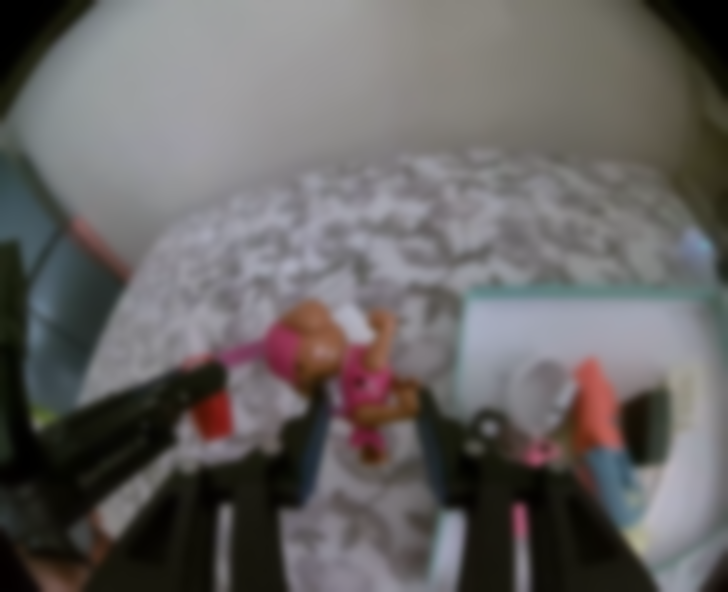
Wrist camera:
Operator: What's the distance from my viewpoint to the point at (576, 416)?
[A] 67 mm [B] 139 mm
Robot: B
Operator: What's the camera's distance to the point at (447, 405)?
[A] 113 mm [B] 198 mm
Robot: B
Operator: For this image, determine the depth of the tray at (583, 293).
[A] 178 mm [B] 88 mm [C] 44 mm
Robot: A
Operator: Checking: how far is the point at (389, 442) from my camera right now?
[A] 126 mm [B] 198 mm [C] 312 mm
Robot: B
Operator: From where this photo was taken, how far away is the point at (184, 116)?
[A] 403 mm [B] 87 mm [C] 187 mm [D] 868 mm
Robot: A
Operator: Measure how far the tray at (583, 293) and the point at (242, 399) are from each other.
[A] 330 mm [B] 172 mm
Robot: A
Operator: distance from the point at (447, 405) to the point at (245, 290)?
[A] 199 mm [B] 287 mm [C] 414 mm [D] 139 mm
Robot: B
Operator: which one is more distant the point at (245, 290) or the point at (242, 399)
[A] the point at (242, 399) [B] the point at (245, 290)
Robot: B
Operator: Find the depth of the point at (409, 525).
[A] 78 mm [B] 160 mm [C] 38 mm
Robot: B
